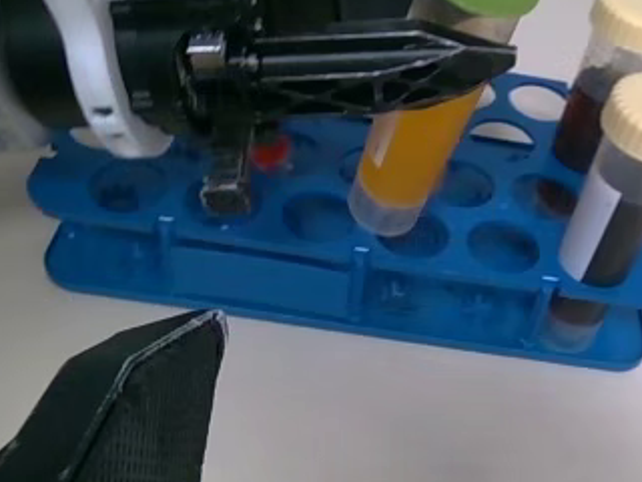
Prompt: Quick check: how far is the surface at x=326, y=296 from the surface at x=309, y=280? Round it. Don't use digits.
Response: One centimetre

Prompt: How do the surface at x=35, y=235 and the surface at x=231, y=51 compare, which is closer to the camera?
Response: The surface at x=231, y=51

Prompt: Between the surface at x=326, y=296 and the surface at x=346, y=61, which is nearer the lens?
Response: The surface at x=346, y=61

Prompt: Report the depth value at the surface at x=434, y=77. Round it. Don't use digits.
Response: Twenty-one centimetres

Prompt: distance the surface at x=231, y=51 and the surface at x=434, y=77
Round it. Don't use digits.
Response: Five centimetres

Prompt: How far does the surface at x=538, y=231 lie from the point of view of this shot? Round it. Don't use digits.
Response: Thirty centimetres

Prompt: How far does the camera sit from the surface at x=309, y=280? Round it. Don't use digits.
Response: Thirty centimetres

